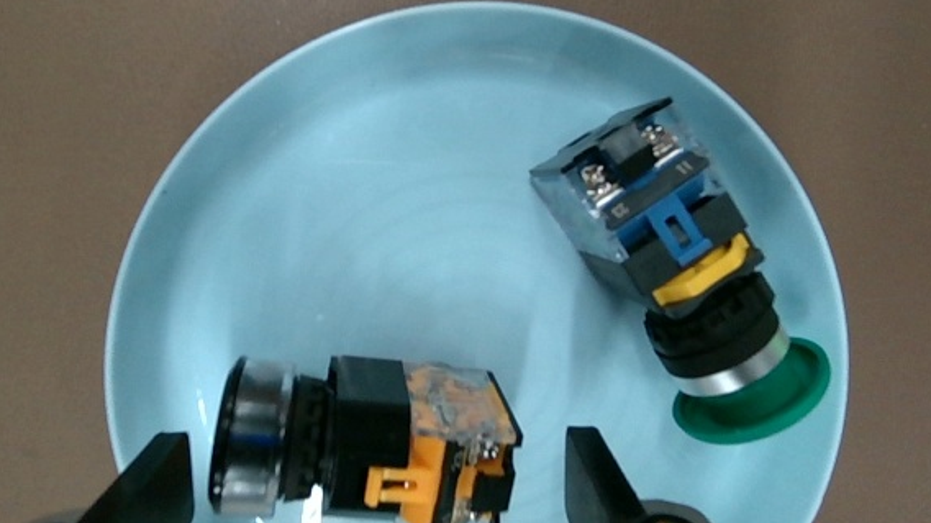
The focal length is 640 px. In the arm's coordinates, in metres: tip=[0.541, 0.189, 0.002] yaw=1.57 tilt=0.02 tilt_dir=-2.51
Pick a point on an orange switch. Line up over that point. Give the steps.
Orange switch: at (366, 450)
Going straight down, the gripper lands at: (381, 444)
Error right in the image ≈ 0.000 m
Error up in the image ≈ 0.012 m
Image right, in the arm's axes = (cos(yaw), sin(yaw)) = (cos(1.57), sin(1.57)) = (0.001, 1.000)
Image up, in the arm's axes = (-sin(yaw), cos(yaw)) = (-1.000, 0.001)
Move = error right * image right + error up * image up = 0.000 * (0.001, 1.000) + 0.012 * (-1.000, 0.001) = (-0.012, 0.000) m
New position = tip + move = (0.541, 0.189) + (-0.012, 0.000) = (0.529, 0.189) m
Length of the move = sqrt((-0.012)^2 + 0.000^2) = 0.012 m
Already lined up (within 0.02 m)? 0.012 < 0.02, so yes
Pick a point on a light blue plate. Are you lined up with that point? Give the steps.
Light blue plate: at (382, 179)
Going straight down, the gripper lands at: (381, 444)
Error right in the image ≈ 0.001 m
Error up in the image ≈ 0.068 m
Image right, in the arm's axes = (cos(yaw), sin(yaw)) = (cos(1.57), sin(1.57)) = (0.001, 1.000)
Image up, in the arm's axes = (-sin(yaw), cos(yaw)) = (-1.000, 0.001)
Move = error right * image right + error up * image up = 0.001 * (0.001, 1.000) + 0.068 * (-1.000, 0.001) = (-0.068, 0.001) m
New position = tip + move = (0.541, 0.189) + (-0.068, 0.001) = (0.473, 0.190) m
Length of the move = sqrt((-0.068)^2 + 0.001^2) = 0.068 m
Lined up (within 0.02 m)? 0.068 >= 0.02, so no
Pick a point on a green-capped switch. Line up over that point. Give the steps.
Green-capped switch: at (679, 263)
Going straight down, the gripper lands at: (381, 444)
Error right in the image ≈ 0.067 m
Error up in the image ≈ 0.050 m
Image right, in the arm's axes = (cos(yaw), sin(yaw)) = (cos(1.57), sin(1.57)) = (0.001, 1.000)
Image up, in the arm's axes = (-sin(yaw), cos(yaw)) = (-1.000, 0.001)
Move = error right * image right + error up * image up = 0.067 * (0.001, 1.000) + 0.050 * (-1.000, 0.001) = (-0.050, 0.067) m
New position = tip + move = (0.541, 0.189) + (-0.050, 0.067) = (0.491, 0.256) m
Length of the move = sqrt((-0.050)^2 + 0.067^2) = 0.084 m
Already lined up (within 0.02 m)? 0.084 >= 0.02, so no
